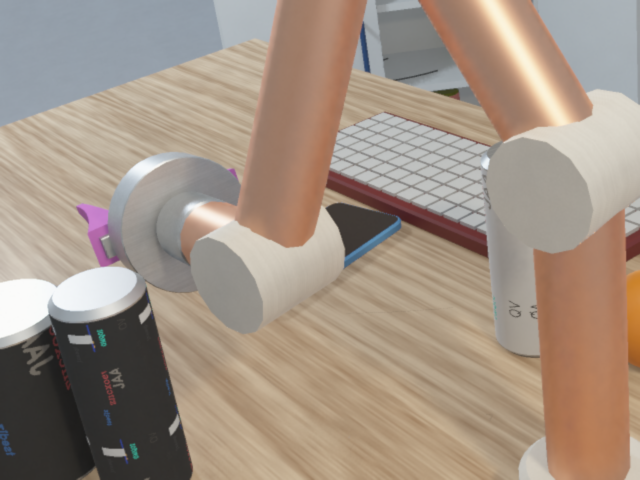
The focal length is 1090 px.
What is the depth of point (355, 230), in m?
0.868
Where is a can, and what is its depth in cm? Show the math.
Position in the image: (119, 375)
Opposite edges: (73, 391), (167, 367)
Span in the image = sqrt((167 - 73)^2 + (391 - 367)^2) = 97 px
Real span ≈ 5.1 cm
Depth = focal length * real span / span in the image = 1090 * 5.1 / 97 = 57.3 cm
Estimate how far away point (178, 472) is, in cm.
61.6
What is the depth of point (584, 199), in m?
0.437
